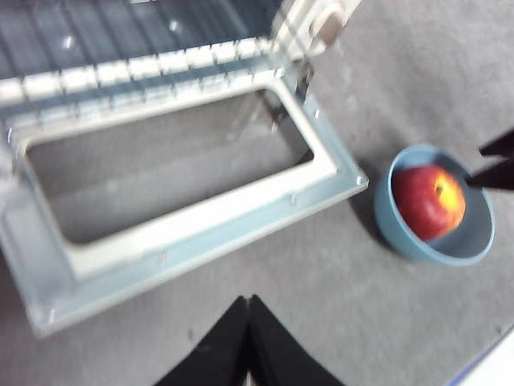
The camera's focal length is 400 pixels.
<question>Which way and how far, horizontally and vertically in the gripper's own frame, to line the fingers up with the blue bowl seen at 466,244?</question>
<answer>21.5 cm right, then 10.0 cm down</answer>
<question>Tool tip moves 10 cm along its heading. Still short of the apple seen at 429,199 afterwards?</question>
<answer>Yes</answer>
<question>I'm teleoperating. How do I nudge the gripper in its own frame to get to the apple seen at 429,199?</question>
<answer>16.8 cm right, then 4.9 cm down, then 24.7 cm forward</answer>
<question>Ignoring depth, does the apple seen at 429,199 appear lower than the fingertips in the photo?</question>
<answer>No</answer>
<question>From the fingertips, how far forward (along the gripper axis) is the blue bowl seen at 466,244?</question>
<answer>~25.5 cm</answer>
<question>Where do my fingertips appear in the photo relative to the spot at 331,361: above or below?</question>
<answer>Above</answer>
